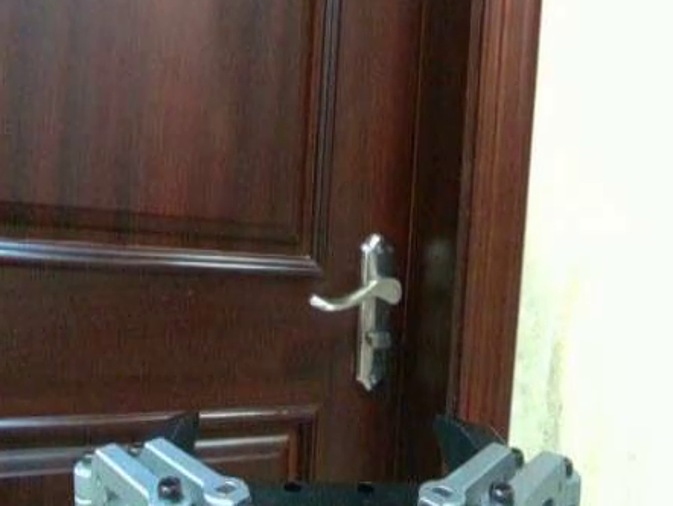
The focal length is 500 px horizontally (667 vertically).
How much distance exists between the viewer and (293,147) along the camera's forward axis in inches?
23.59

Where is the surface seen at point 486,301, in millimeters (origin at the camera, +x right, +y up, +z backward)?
(169, -41, -576)

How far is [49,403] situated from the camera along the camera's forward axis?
1.658ft

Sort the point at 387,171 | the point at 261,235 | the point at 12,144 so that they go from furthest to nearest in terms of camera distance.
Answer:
the point at 387,171, the point at 261,235, the point at 12,144

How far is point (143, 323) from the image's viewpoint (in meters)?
0.540

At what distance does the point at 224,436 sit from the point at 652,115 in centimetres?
63.9

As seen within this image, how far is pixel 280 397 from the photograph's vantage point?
2.002ft

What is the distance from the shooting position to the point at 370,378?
646mm

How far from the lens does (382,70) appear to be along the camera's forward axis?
0.640 meters

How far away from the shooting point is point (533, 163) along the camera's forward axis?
2.036 ft

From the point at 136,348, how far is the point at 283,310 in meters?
0.176

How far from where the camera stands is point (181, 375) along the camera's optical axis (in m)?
0.561

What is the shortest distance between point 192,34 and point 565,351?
546mm

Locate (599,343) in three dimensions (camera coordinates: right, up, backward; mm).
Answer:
(346, -90, -683)

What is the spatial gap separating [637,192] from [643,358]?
6.83 inches

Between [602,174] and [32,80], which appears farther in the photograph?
[602,174]

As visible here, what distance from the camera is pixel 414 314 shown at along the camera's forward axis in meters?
0.645

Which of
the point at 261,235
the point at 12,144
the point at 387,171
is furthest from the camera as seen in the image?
the point at 387,171

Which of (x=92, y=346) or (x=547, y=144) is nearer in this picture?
(x=92, y=346)

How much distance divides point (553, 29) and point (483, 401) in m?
0.344

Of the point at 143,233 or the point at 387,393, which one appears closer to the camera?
the point at 143,233

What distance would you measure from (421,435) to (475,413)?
0.251ft

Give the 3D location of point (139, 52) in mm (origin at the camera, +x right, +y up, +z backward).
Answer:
(-214, 164, -523)
